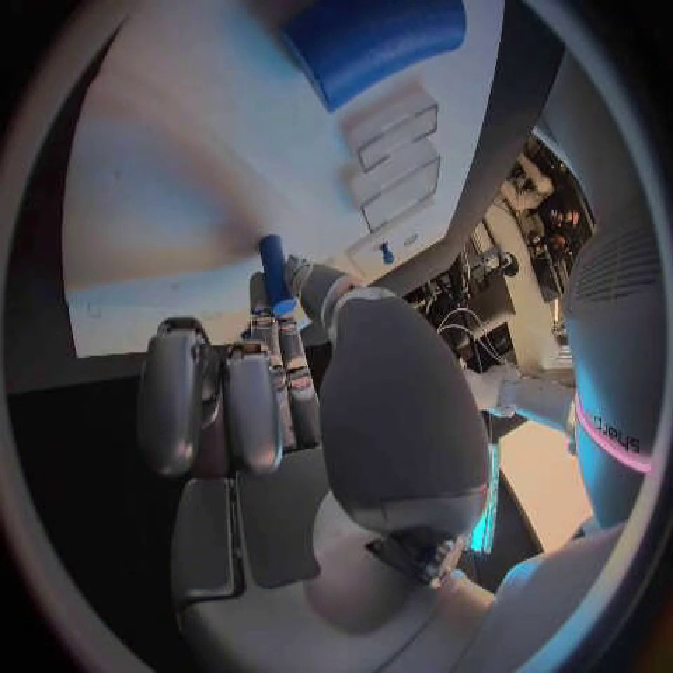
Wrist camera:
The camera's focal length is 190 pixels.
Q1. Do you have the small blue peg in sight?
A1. yes

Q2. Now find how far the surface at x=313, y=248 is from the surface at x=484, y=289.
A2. about 65.8 in

